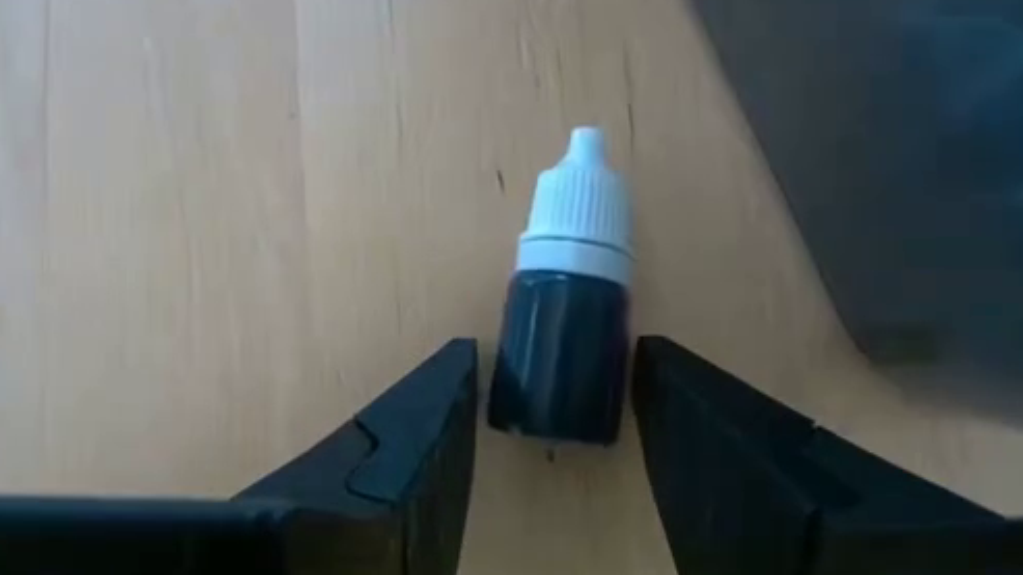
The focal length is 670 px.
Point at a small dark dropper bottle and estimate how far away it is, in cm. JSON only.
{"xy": [557, 391], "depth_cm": 9.1}
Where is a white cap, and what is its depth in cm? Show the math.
Location: (575, 237)
Endpoints: (534, 196), (626, 209)
Size in the image = √((626 − 534)² + (209 − 196)²) = 93 px
Real size ≈ 1.4 cm
Distance from the camera = focal length × real size / size in the image = 670 × 1.4 / 93 = 10.1 cm
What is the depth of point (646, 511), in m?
0.098
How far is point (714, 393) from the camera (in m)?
0.082
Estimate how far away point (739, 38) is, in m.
0.107
